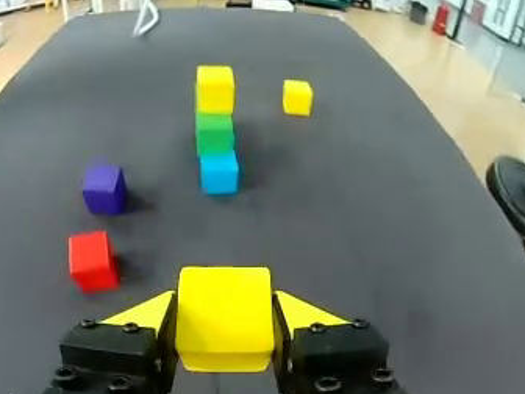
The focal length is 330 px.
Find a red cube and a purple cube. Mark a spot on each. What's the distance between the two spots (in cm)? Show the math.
Red cube: pixel (92, 260), depth: about 20.5 cm
Purple cube: pixel (105, 188), depth: about 25.3 cm
Gap in the image plane: about 4.8 cm
Depth gap = 25.3 - 20.5 = 4.8 cm
Straight-line distance = sqrt(gap in the image plane^2 + depth gap^2) = sqrt(4.8^2 + 4.8^2) = 6.8 cm
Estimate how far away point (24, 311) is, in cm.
19.6
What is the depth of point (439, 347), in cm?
19.2
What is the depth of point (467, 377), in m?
0.171
